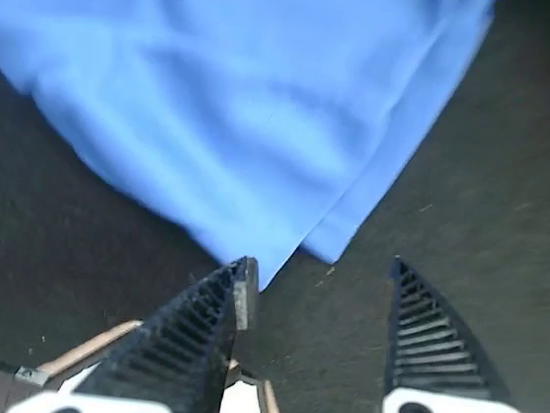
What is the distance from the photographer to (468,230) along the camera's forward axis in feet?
0.667

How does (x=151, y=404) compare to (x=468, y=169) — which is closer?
(x=151, y=404)

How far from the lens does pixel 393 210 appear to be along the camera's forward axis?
0.200m

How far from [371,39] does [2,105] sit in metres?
0.151

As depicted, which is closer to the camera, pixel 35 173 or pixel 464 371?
pixel 464 371

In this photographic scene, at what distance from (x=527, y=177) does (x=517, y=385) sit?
0.114m

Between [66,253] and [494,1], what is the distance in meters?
0.207

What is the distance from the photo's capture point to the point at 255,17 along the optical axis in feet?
0.542

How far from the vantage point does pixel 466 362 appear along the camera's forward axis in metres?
0.092

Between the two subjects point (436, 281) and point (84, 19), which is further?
point (436, 281)

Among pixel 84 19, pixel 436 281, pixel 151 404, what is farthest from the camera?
pixel 436 281

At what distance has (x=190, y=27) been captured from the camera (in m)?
0.167

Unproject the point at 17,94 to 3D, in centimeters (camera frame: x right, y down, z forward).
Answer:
(-10.5, -4.6, 18.2)

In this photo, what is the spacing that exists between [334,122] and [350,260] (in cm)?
6.6

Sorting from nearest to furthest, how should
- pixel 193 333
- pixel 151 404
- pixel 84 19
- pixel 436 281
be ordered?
pixel 151 404 → pixel 193 333 → pixel 84 19 → pixel 436 281

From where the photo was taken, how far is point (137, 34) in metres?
0.170

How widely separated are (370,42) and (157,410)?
0.145 meters

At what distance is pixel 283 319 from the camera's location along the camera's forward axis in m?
0.220

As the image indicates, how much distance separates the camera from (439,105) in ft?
0.595

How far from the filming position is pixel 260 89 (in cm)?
17.6

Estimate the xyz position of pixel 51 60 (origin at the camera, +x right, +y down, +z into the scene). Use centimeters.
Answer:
(-8.6, -5.6, 17.1)

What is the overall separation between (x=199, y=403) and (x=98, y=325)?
0.156 metres

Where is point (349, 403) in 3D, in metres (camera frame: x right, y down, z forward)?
(0.039, 0.104, 0.239)
